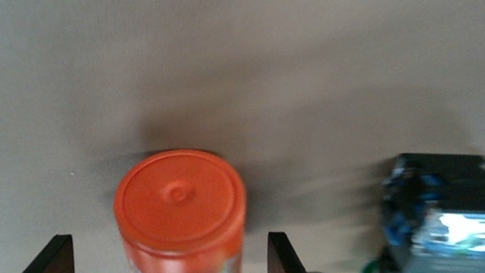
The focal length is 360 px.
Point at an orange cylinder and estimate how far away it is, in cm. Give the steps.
Position in the image: (180, 233)
Endpoints: (122, 237), (243, 237)
Size in pixels = 243 - 122 = 121 px
True size: about 4.0 cm
Distance = focal length * true size / size in pixels = 360 * 4.0 / 121 = 11.9 cm
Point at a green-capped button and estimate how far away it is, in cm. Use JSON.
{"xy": [435, 219], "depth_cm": 12.1}
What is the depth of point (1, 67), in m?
0.120
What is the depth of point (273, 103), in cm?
12.5
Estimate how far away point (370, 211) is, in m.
0.156
